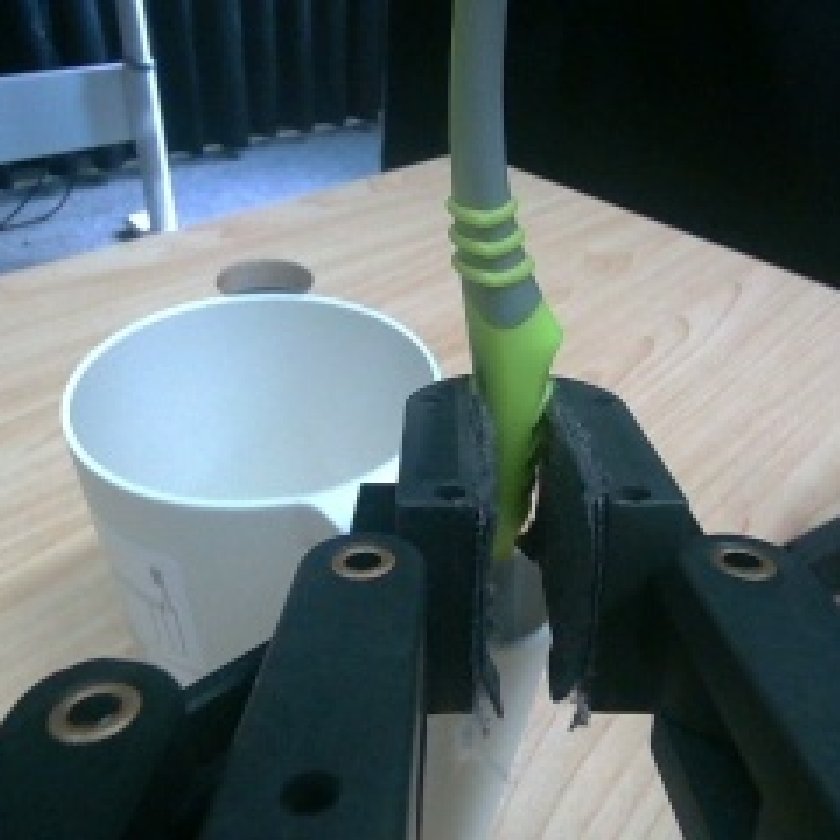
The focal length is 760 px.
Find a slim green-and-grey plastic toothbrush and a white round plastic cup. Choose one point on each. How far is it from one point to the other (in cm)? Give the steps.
Slim green-and-grey plastic toothbrush: pixel (505, 313), depth ≈ 9.2 cm
White round plastic cup: pixel (232, 407), depth ≈ 19.4 cm
Offset across the image ≈ 6.1 cm
Depth offset = 19.4 - 9.2 = 10.2 cm
Total distance = √(offset across the image² + depth offset²) = √(6.1² + 10.2²) = 11.9 cm
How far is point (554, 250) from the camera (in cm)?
45.7
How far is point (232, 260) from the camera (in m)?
0.416
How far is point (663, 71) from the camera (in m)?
1.263
